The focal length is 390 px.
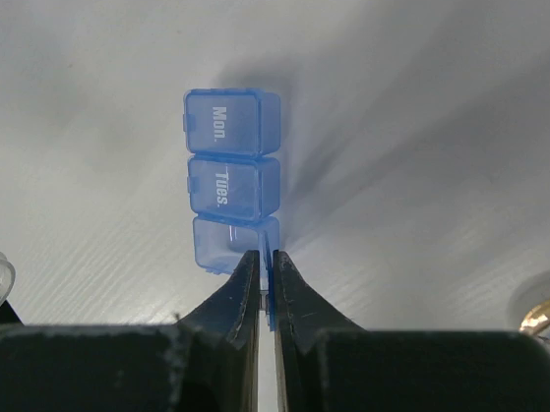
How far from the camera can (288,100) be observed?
7.20 inches

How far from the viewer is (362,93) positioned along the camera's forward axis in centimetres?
17.1

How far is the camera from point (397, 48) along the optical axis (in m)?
0.164

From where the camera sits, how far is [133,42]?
20.9 cm

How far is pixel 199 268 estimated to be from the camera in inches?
8.42

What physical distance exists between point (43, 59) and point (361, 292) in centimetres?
23.1

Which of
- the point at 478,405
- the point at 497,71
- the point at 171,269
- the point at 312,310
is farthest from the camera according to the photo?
the point at 171,269

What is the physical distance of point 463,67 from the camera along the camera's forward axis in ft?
0.511

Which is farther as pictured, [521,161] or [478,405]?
[521,161]

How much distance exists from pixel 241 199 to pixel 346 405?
0.456 ft

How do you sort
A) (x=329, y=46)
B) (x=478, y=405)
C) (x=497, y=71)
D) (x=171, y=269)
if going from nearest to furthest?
(x=478, y=405) < (x=497, y=71) < (x=329, y=46) < (x=171, y=269)

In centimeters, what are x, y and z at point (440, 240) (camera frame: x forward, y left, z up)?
(16.7, -7.2, -1.5)

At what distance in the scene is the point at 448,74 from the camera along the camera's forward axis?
15.8 cm

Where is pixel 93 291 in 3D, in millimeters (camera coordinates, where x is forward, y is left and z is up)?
(246, 118, -56)

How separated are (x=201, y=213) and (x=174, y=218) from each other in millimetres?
45

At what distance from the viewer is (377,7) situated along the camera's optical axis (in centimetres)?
16.4

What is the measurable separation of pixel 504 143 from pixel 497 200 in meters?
0.023

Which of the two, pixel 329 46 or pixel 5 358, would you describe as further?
pixel 329 46

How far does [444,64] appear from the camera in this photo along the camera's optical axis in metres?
0.158

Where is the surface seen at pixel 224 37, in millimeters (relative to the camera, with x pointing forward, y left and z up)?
(190, 25, 83)

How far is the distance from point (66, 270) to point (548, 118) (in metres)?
0.276

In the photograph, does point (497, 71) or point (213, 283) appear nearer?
point (497, 71)

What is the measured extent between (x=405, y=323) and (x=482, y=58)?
4.61 inches
